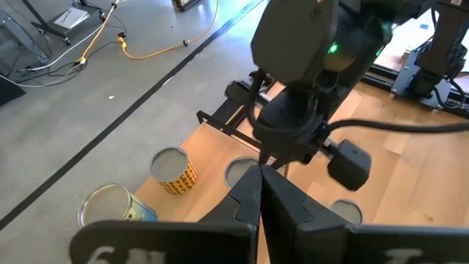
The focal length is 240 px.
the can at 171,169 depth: 0.383 meters
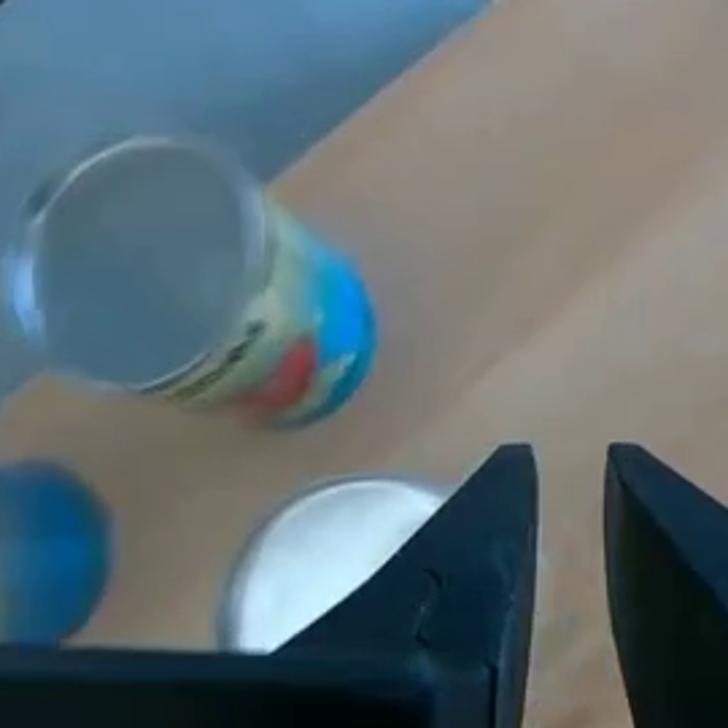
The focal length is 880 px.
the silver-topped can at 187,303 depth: 0.210 meters
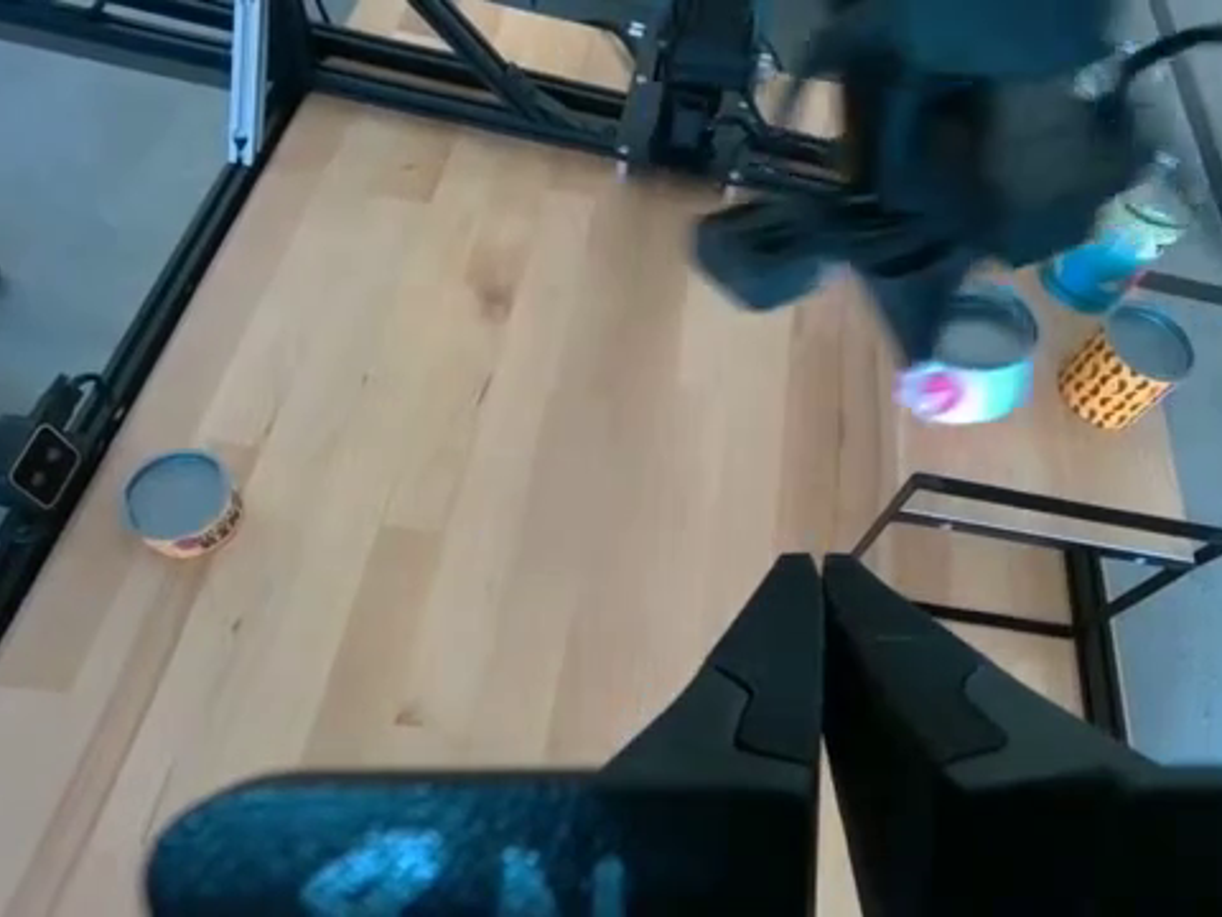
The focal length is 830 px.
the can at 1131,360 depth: 0.515 meters
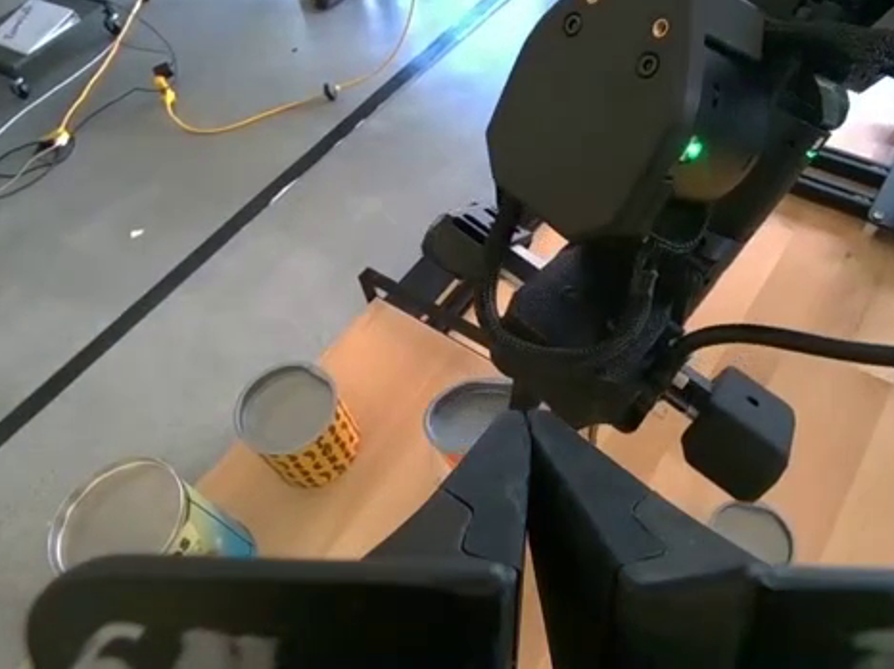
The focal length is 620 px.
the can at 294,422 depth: 0.382 meters
